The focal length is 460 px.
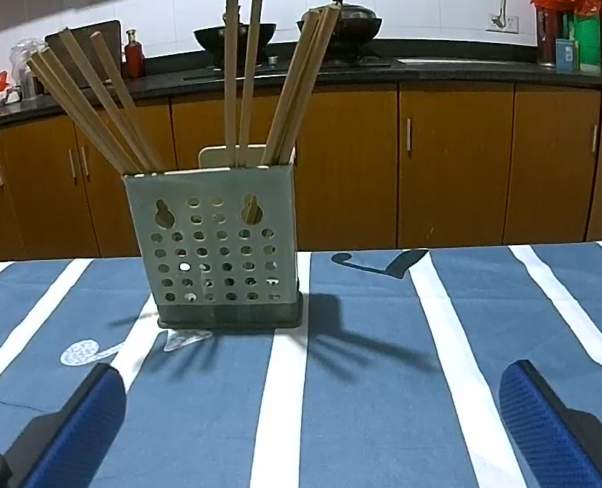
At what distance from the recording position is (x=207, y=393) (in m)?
0.32

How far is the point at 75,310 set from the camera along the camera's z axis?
0.43m

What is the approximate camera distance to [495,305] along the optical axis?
40.6 cm

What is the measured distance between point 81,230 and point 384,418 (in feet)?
5.51

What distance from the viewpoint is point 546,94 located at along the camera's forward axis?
140.7 centimetres

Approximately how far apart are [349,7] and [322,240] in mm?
885

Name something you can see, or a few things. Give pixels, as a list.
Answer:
- lidded pot (346, 22)

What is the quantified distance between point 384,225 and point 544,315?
1.27m

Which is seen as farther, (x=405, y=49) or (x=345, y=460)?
(x=405, y=49)

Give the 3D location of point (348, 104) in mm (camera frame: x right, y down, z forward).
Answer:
(155, -466, 1464)

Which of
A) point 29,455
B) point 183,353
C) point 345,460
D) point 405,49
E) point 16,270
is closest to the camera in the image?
point 29,455

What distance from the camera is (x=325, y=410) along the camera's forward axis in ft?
0.99

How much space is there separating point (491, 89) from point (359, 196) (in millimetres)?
611

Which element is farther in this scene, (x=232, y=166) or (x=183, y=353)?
(x=183, y=353)

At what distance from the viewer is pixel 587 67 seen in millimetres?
1636

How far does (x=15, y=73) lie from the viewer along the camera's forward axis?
1.85 m

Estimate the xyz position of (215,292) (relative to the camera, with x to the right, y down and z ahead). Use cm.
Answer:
(-7.4, 4.1, 38.6)

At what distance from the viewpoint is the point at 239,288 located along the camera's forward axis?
38.3cm
